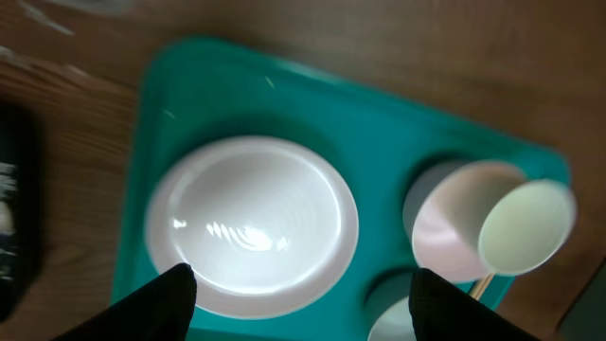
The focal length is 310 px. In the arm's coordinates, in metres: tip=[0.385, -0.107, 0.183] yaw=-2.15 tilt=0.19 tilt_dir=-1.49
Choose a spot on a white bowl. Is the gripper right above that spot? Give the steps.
White bowl: pixel (253, 213)
Where the gripper would land: (272, 143)
Error right in the image ≈ -0.020 m
Error up in the image ≈ -0.067 m
Image right, in the arm's axes = (cos(yaw), sin(yaw)) = (cos(-2.15), sin(-2.15)) = (-0.547, -0.837)
Image up, in the arm's axes = (-sin(yaw), cos(yaw)) = (0.837, -0.547)
Move = error right * image right + error up * image up = -0.020 * (-0.547, -0.837) + (-0.067) * (0.837, -0.547) = (-0.045, 0.053) m
Target = tip + move = (0.385, -0.107) + (-0.045, 0.053) = (0.340, -0.054) m
Distance to move = sqrt((-0.045)^2 + 0.053^2) = 0.070 m
Lined up (within 0.02 m)? 0.070 >= 0.02, so no
